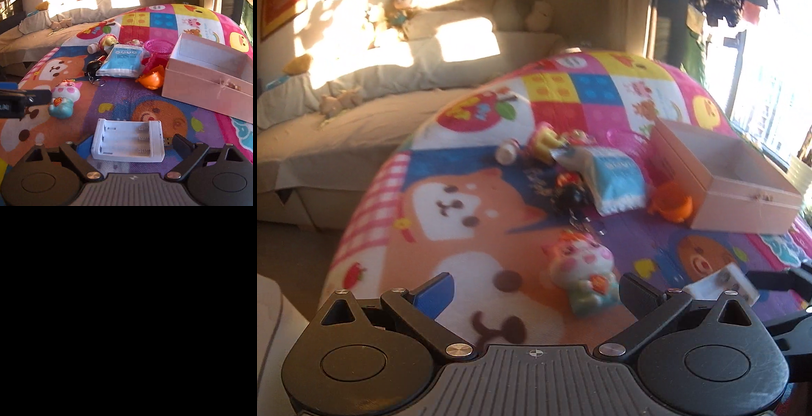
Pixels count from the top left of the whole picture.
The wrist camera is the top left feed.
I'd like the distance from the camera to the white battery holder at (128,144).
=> 12.3 cm.
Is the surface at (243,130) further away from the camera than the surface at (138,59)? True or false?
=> False.
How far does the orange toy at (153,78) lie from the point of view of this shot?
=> 19.9 cm.
